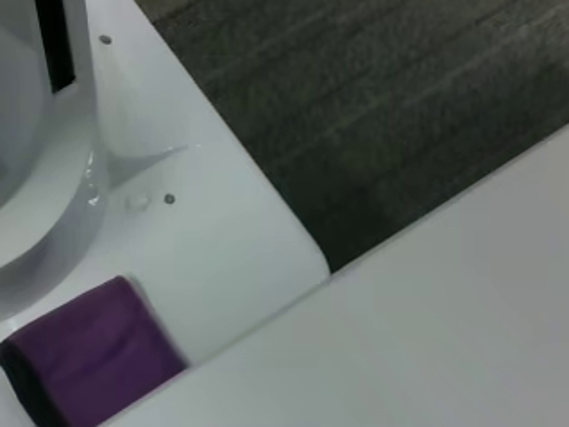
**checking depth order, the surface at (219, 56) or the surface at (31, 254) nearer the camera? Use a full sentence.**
Between the surface at (31, 254) and the surface at (219, 56), the nearer to the camera turns out to be the surface at (31, 254).

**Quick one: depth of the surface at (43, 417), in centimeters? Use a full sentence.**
The range from the camera to the surface at (43, 417) is 68.1 cm.

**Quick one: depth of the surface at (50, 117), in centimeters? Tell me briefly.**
The depth of the surface at (50, 117) is 63.2 cm.

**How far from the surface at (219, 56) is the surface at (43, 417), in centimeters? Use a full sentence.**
The direct distance between the surface at (43, 417) and the surface at (219, 56) works out to 55.2 cm.

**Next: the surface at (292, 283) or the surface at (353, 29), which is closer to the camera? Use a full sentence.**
The nearer to the camera, of the surface at (292, 283) and the surface at (353, 29), is the surface at (292, 283).

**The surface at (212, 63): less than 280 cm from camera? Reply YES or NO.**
YES

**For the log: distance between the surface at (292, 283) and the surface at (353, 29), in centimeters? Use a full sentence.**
The vector from the surface at (292, 283) to the surface at (353, 29) has a length of 48.1 cm.

